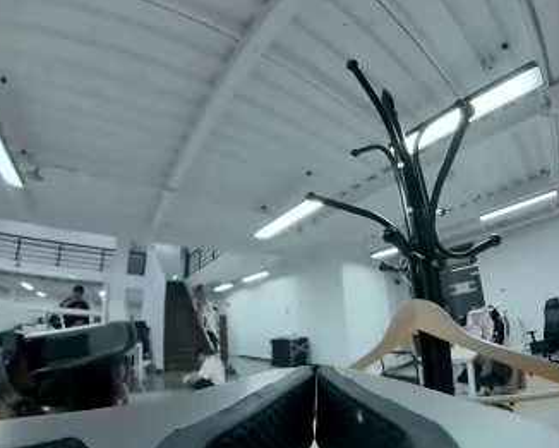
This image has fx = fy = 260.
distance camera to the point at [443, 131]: 1.63 metres
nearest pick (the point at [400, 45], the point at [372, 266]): the point at [400, 45]
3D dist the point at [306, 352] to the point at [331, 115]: 4.43 metres
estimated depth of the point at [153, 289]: 5.16 metres
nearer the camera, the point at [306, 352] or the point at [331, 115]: the point at [331, 115]
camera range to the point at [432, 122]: 1.58 metres
